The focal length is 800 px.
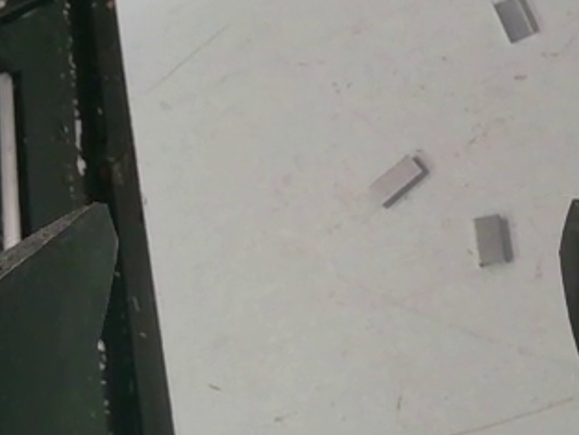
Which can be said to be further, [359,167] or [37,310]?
[359,167]

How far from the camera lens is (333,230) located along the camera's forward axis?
408mm

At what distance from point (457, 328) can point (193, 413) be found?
139mm

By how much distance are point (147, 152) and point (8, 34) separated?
0.520 feet

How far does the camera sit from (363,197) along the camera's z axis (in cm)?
40.8

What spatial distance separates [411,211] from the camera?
39.4cm

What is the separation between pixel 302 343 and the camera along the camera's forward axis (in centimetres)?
39.7

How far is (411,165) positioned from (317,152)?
5.6cm

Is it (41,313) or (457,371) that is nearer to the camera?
(41,313)

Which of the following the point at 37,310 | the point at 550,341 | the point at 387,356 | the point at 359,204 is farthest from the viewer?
the point at 359,204

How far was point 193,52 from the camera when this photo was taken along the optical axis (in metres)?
0.48

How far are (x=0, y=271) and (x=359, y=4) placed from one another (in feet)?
1.20

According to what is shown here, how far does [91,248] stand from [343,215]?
277 millimetres

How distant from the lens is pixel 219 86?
0.47m

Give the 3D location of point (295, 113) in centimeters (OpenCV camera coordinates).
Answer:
(0.4, -5.8, 43.9)

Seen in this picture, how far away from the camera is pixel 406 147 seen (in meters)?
0.41

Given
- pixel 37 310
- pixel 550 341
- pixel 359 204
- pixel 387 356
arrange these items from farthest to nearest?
pixel 359 204
pixel 387 356
pixel 550 341
pixel 37 310

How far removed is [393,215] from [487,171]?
0.169 ft

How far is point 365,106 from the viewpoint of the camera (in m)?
0.42

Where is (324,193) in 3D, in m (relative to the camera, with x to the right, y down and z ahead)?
(0.019, -0.013, 0.417)

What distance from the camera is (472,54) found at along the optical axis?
405 mm

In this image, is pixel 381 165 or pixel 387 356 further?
pixel 381 165

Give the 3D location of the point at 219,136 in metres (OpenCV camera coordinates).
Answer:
(-0.039, -0.047, 0.455)
